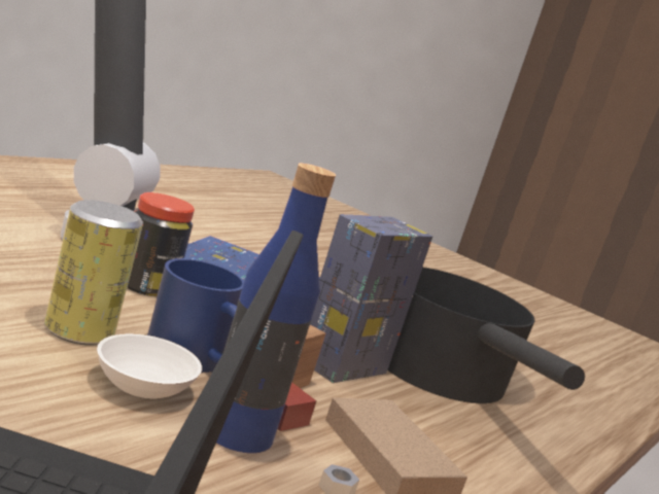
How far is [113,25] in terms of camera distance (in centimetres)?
94.8

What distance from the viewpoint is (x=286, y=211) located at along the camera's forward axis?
0.632m

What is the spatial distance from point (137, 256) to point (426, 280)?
354 millimetres

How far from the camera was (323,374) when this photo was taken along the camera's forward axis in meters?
0.849

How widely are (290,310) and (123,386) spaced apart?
0.161 meters

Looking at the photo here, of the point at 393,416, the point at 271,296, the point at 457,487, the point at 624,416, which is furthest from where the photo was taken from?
the point at 624,416

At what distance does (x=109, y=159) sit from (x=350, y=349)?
370mm

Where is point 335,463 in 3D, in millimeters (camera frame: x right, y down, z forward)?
(5, 180, 687)

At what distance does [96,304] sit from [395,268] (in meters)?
0.296

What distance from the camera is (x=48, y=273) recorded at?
897 millimetres

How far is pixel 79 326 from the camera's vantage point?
0.746m

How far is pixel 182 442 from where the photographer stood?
0.242 m

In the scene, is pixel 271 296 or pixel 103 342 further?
pixel 103 342

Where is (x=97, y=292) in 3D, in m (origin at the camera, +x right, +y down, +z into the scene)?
(-0.209, 0.041, 0.741)

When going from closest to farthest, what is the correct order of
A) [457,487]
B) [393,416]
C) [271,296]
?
[271,296], [457,487], [393,416]

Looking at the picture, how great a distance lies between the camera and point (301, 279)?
63.0 centimetres

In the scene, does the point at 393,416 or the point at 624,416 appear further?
the point at 624,416

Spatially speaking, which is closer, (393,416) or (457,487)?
(457,487)

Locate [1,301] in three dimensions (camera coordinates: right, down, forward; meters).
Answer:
(-0.317, 0.052, 0.794)

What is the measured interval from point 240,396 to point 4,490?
0.195 m

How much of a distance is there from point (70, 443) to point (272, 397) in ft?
0.507

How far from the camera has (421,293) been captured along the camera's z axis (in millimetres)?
1030

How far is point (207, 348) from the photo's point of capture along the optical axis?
2.520 ft
